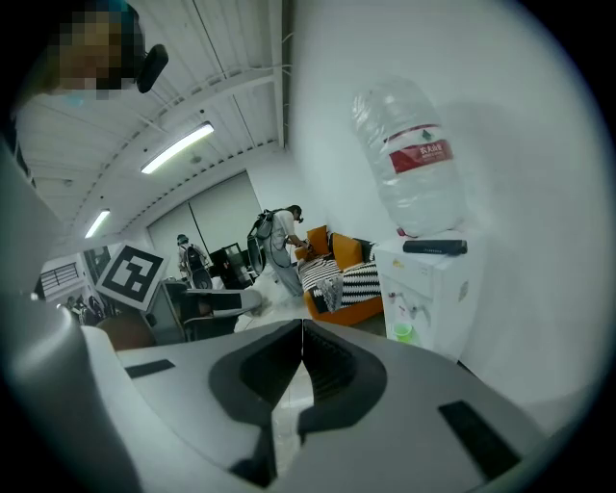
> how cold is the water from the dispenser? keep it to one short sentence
i can't tell the water's temperature from a photo.
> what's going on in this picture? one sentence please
a fisheye view past a gripper shows a white room with people wearing backpacks, an orange sofa with striped fabric on it, and a water dispenser against the wall.
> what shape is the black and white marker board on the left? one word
square
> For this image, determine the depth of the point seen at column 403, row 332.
That's 1.6 ft.
